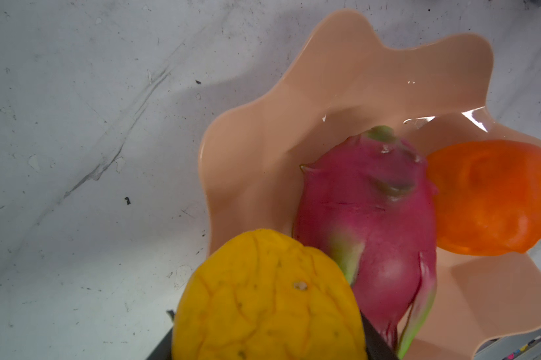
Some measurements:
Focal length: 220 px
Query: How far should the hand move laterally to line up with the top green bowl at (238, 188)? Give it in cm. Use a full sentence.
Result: I'd need a view that shows the top green bowl, and this one doesn't.
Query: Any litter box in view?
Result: Nope
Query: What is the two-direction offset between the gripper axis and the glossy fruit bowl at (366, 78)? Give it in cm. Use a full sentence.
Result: Before approaching the glossy fruit bowl at (366, 78), the arm must first move 6.7 cm to the right and 8.6 cm up.
